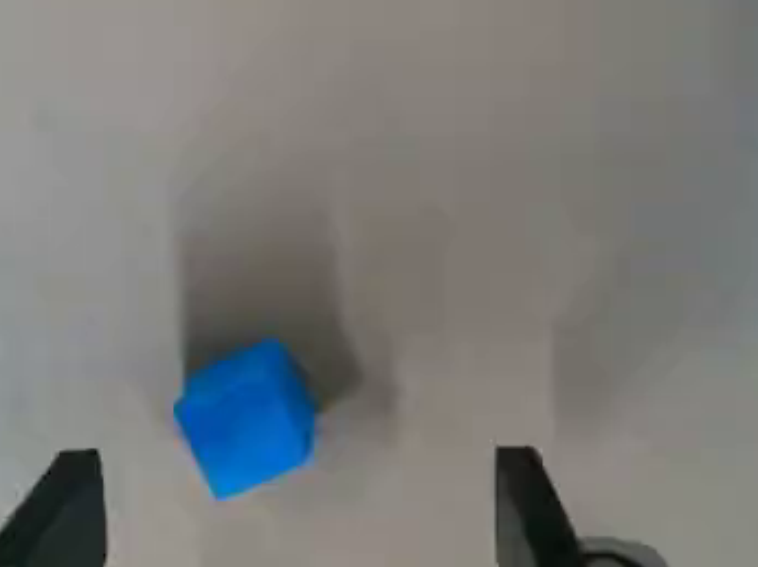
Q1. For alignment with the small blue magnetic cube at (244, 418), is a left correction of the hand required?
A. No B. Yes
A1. B. Yes

